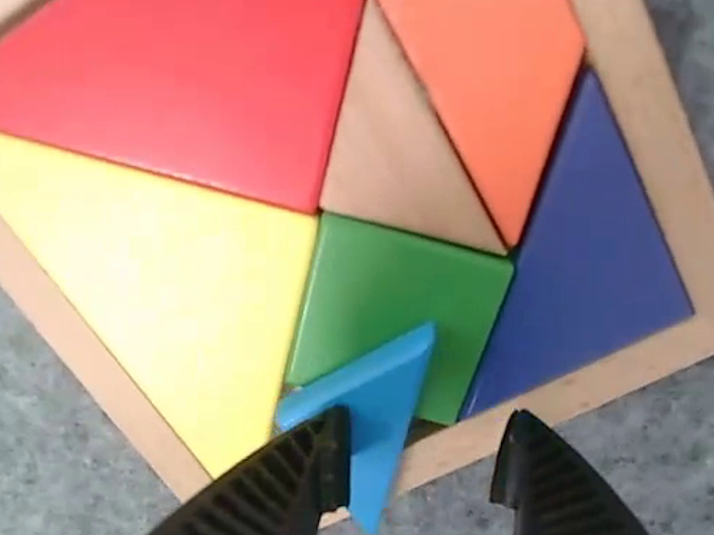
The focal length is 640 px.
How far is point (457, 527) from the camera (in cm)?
14.7
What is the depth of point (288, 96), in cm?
10.7
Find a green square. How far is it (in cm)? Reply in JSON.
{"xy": [397, 291], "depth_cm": 11.9}
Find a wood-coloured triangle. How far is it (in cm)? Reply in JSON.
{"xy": [388, 170], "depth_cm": 11.1}
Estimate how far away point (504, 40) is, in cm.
10.3
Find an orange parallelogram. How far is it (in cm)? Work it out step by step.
Pixel: (494, 69)
Edges: (439, 116), (582, 41)
Size in the image = √((582 − 439)² + (116 − 41)²) = 161 px
Physical size ≈ 2.5 cm
Distance from the camera = focal length × physical size ÷ size in the image = 640 × 2.5 ÷ 161 = 9.9 cm
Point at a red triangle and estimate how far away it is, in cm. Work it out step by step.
Pixel: (181, 69)
Edges: (21, 25), (339, 100)
Size in the image = √((339 − 21)² + (100 − 25)²) = 327 px
Physical size ≈ 5.2 cm
Distance from the camera = focal length × physical size ÷ size in the image = 640 × 5.2 ÷ 327 = 10.2 cm
